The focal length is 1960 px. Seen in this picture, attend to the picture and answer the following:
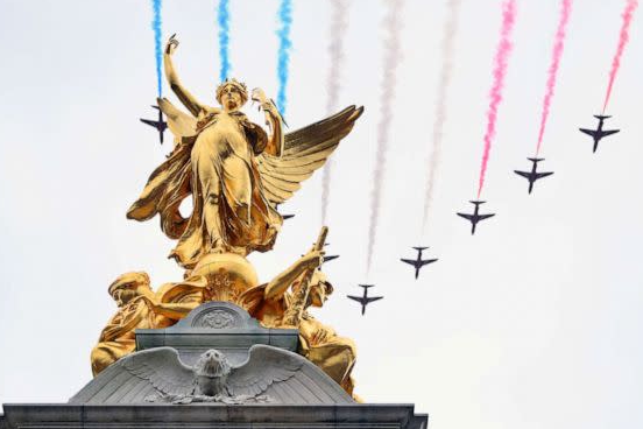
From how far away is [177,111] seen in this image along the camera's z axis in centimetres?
4412

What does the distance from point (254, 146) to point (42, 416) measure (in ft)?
37.0

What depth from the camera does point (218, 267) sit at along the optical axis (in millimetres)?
39377

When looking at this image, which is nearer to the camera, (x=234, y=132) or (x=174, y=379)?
(x=174, y=379)

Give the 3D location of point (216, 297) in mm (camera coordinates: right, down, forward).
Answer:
(-2084, 1646, 38847)

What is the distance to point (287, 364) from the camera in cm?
3547

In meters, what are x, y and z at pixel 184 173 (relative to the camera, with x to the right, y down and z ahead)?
(-2.95, -0.89, 42.31)

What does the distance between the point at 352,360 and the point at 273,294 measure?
2473mm

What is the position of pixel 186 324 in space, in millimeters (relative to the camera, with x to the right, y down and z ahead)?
(-2531, 2071, 36973)

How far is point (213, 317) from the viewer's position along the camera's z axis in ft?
122

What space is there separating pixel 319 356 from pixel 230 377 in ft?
7.45

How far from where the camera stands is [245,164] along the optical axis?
4197cm

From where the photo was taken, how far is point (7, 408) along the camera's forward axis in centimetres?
3338

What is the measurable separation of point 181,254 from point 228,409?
7.55m

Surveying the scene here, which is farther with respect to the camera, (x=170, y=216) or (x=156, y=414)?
(x=170, y=216)

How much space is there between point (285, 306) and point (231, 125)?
5.87 metres

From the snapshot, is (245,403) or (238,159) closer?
(245,403)

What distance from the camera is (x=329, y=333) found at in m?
37.6

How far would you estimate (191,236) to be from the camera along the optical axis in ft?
135

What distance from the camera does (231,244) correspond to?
135ft

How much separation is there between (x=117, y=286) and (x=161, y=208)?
3.81 m
